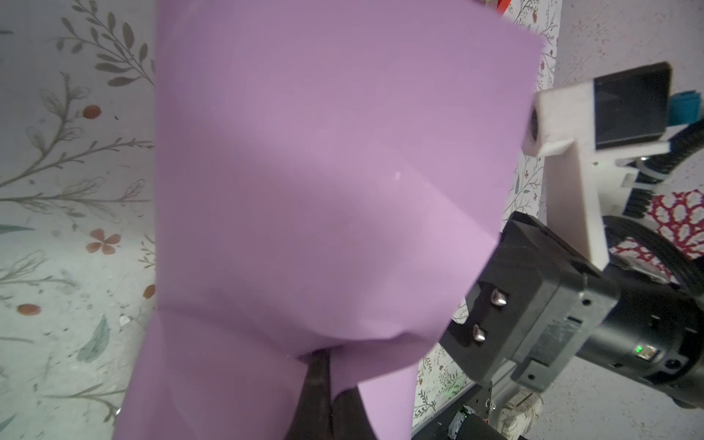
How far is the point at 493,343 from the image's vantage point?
0.385ft

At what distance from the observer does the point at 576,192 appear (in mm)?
126

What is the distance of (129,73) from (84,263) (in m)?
0.101

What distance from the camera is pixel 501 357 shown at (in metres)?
0.116

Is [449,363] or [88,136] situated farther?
[449,363]

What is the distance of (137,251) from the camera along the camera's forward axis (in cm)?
14.6

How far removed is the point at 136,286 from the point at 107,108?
95 millimetres

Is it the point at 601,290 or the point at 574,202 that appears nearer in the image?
the point at 601,290

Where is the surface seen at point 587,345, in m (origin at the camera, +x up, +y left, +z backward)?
(-0.063, -0.136, -0.130)

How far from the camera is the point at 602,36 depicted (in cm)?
44.0

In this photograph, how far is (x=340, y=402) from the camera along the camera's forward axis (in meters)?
0.064

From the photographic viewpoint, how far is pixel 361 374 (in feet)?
0.256

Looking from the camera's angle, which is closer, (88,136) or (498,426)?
(88,136)

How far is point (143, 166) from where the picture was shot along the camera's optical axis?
143 millimetres

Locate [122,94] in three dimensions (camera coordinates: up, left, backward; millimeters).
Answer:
(64, 114, -135)

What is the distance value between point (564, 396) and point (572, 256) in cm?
64.1

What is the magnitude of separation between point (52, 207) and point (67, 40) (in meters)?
0.079
